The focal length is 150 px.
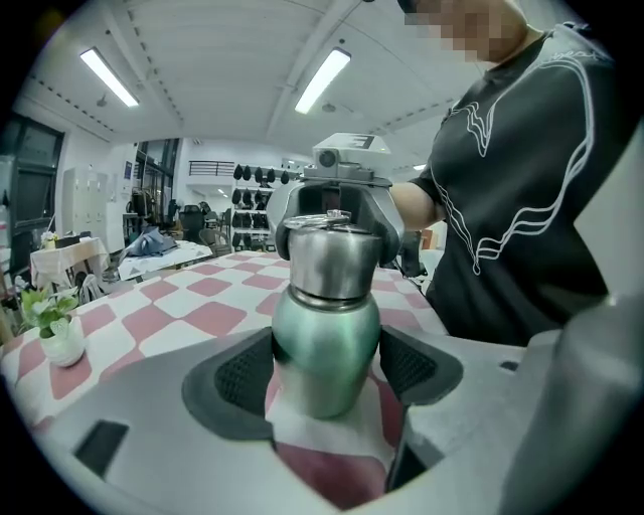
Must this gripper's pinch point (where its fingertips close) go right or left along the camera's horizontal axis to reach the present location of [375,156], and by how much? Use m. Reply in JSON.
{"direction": "right", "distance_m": 0.048}

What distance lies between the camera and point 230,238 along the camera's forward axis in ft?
8.276

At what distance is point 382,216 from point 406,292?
0.286 meters

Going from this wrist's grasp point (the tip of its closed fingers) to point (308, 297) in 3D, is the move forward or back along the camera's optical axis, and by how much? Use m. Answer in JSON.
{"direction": "back", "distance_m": 0.030}

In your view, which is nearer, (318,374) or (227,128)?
(318,374)

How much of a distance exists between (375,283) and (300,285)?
323 mm

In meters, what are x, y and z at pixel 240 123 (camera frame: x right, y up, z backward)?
(-1.729, 2.738, -2.324)

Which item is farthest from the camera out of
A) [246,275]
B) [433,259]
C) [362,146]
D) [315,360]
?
[433,259]

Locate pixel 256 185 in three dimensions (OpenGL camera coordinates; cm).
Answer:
(-125.5, 127.6, -252.0)

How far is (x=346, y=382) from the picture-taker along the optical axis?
69 millimetres

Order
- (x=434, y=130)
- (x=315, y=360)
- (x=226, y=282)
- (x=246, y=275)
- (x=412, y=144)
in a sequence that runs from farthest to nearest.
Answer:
1. (x=412, y=144)
2. (x=434, y=130)
3. (x=246, y=275)
4. (x=226, y=282)
5. (x=315, y=360)

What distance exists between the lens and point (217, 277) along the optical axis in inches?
12.26

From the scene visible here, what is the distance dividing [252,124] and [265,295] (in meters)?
3.788

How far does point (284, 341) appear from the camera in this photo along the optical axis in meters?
0.070

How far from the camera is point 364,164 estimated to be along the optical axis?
15.4 centimetres

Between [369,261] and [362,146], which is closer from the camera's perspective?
[369,261]

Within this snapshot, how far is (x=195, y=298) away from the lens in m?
0.216

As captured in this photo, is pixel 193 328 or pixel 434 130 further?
pixel 434 130

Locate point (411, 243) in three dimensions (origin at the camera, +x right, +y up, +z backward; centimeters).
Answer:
(101.7, 12.7, -164.0)

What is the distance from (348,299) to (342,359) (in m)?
0.031

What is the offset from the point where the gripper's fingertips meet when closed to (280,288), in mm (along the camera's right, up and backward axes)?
(-98, -15, -191)

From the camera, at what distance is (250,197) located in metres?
2.496

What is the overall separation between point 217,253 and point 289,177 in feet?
6.620

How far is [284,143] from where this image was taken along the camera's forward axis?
3.060 m

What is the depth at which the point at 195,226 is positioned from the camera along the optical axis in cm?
227.5

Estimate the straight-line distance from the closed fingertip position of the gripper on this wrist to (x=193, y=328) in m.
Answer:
0.189
